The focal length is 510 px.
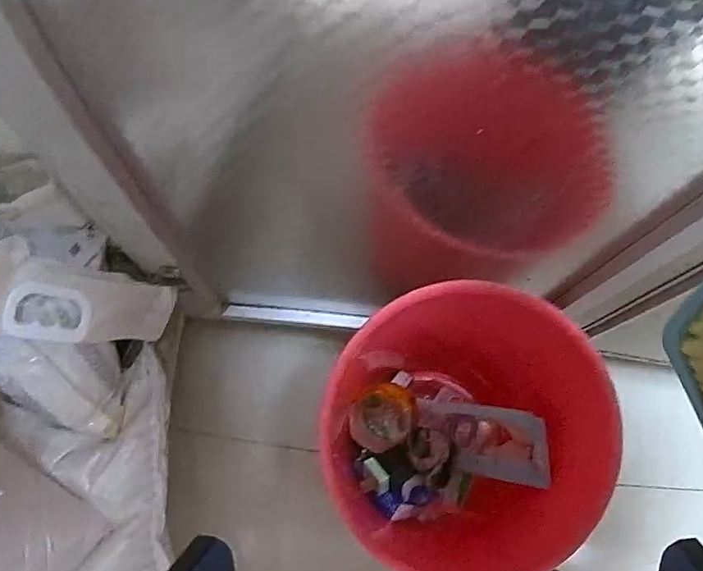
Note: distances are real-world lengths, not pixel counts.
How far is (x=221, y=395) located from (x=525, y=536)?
1.112ft

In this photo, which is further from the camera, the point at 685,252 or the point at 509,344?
the point at 509,344

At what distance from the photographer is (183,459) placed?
504mm

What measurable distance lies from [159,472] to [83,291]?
0.16 meters

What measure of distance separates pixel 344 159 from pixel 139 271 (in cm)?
21.1

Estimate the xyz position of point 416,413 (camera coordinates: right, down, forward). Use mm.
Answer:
(58, 116, 448)

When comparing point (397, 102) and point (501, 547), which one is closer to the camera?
point (397, 102)

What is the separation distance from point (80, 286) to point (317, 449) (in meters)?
0.30

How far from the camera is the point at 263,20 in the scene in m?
0.16

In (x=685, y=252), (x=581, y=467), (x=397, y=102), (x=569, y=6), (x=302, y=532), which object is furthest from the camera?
(x=302, y=532)

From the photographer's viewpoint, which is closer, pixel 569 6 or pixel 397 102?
pixel 569 6

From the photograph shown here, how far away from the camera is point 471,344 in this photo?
420mm

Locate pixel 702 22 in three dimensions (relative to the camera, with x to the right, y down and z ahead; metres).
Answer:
(0.105, -0.095, 0.121)

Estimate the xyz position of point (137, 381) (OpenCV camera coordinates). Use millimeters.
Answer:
(-186, 73, 403)

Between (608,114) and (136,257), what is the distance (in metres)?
0.31

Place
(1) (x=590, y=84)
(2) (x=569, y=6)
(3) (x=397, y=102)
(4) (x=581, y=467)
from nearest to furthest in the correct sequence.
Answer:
(2) (x=569, y=6), (1) (x=590, y=84), (3) (x=397, y=102), (4) (x=581, y=467)

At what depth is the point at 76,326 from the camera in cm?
32.6

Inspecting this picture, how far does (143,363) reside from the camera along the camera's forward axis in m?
0.41

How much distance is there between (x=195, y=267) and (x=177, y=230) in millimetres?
70

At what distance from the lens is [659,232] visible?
250 millimetres

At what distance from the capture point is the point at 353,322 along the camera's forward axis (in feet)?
1.63

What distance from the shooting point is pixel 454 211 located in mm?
286

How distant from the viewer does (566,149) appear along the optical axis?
0.687ft
